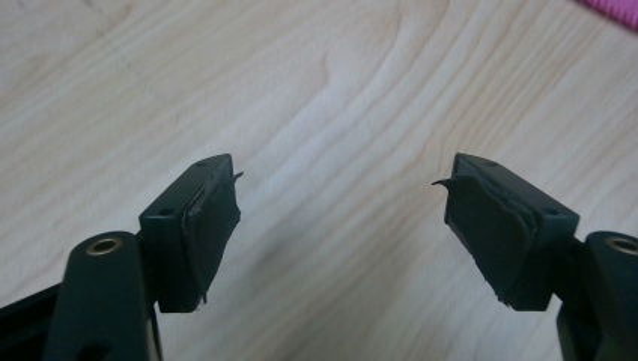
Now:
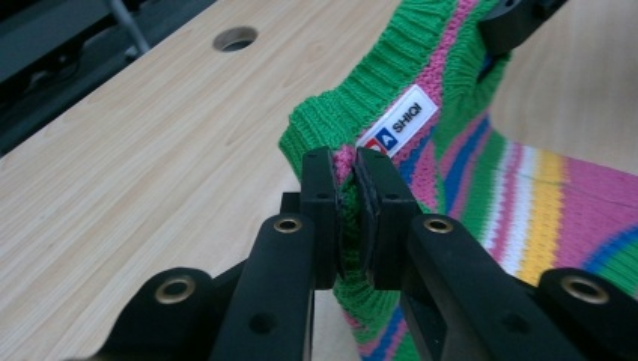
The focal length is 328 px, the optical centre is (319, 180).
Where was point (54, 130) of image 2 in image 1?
out of view
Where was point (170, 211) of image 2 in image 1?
out of view
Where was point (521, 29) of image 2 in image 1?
moved
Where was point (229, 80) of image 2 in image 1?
out of view
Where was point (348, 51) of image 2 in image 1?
out of view
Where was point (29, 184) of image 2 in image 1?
out of view
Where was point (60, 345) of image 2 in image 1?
out of view
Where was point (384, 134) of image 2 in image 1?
out of view
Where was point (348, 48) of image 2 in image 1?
out of view
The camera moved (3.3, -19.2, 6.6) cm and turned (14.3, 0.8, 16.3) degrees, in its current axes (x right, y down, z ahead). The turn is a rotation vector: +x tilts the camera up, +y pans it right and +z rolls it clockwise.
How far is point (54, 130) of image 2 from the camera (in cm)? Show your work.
Match in image 1: out of view, so can't triangulate
Estimated depth ~ 29.5 cm
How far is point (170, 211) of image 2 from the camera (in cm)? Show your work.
Match in image 1: out of view, so can't triangulate
Estimated depth ~ 22.4 cm
